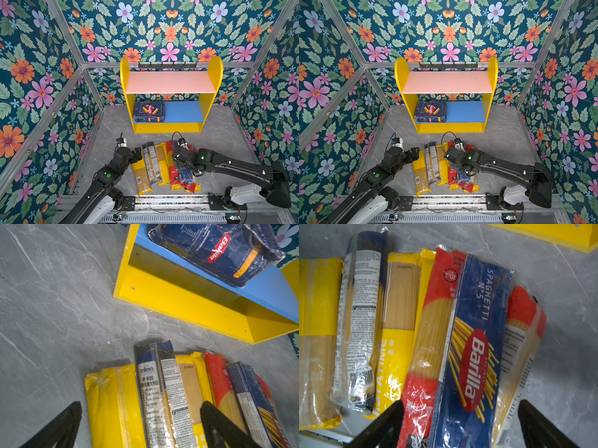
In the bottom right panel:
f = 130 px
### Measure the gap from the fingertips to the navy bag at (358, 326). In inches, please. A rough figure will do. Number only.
8

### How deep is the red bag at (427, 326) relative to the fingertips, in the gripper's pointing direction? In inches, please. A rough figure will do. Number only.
4

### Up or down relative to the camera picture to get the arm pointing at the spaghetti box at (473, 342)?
up

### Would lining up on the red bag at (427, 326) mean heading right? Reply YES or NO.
NO

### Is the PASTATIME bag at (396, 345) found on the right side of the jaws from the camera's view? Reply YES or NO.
NO

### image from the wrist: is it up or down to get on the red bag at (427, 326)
up

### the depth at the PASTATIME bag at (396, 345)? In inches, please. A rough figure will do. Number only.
8

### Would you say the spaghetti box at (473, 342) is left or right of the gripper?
right

